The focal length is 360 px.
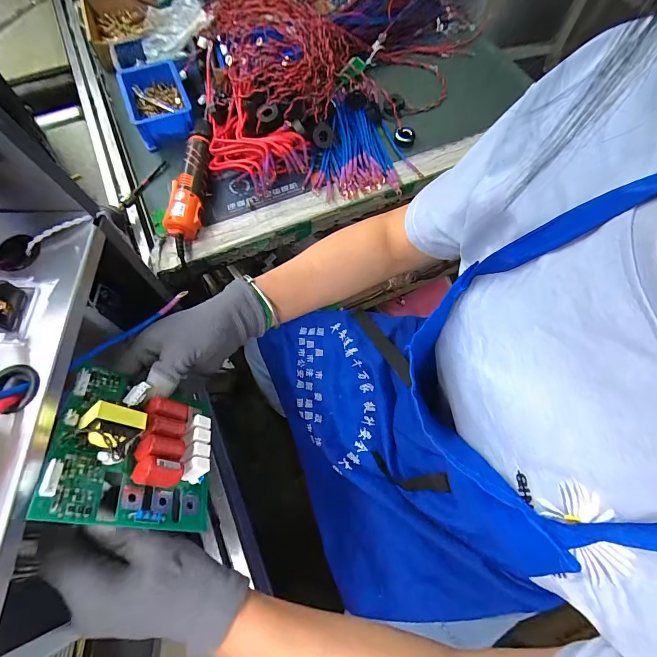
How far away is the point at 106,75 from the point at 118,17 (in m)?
0.187

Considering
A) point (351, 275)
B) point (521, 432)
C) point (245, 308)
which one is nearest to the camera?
point (521, 432)

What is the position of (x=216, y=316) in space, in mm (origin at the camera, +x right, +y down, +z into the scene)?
(-103, -11, 332)

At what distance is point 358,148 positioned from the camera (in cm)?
61.4

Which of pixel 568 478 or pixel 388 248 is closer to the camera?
pixel 568 478

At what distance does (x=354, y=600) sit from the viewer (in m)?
0.527

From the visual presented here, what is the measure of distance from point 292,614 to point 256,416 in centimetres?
81.7

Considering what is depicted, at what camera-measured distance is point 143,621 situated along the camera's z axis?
0.784 feet

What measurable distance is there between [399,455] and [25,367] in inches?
17.13

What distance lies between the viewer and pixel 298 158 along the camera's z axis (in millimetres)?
581

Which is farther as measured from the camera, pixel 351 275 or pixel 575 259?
pixel 351 275

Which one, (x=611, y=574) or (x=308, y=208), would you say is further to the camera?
(x=308, y=208)

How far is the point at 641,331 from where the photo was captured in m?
0.159

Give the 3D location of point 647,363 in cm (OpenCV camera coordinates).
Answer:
(13.9, 1.5, 15.8)

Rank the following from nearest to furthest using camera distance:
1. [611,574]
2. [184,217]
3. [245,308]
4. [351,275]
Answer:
[611,574] < [245,308] < [351,275] < [184,217]

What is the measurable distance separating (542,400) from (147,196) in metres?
0.609

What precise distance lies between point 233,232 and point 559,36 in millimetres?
2002

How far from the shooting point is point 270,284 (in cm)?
36.7

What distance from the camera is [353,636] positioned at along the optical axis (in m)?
0.265

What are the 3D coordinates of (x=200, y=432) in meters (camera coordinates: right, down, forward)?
(-0.107, 0.086, 0.300)

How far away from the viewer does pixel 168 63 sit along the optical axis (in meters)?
0.637

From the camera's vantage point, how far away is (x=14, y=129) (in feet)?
0.691

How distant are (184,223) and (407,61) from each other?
1.880ft
